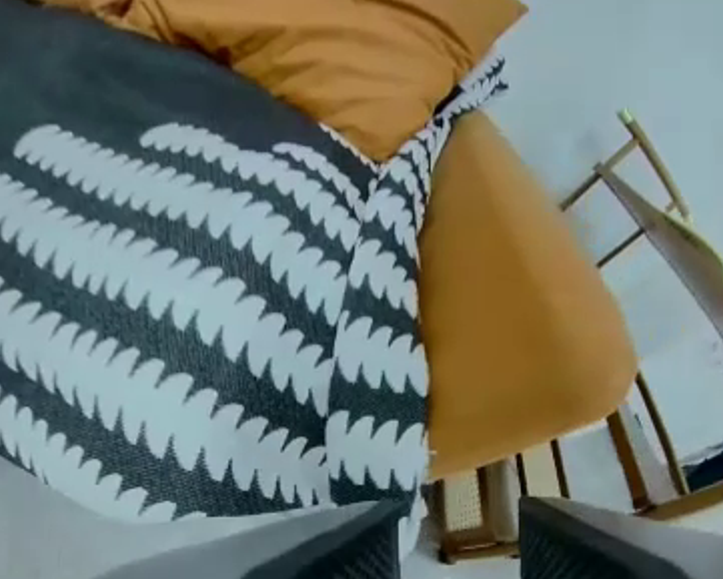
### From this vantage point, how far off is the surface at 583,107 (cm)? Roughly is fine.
54cm

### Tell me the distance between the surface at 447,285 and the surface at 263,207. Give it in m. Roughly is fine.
0.15m

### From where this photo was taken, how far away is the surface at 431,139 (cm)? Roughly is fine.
42cm

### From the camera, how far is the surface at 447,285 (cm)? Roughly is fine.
25cm

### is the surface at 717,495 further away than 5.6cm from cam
yes

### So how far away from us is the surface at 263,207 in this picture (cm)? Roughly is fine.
24cm

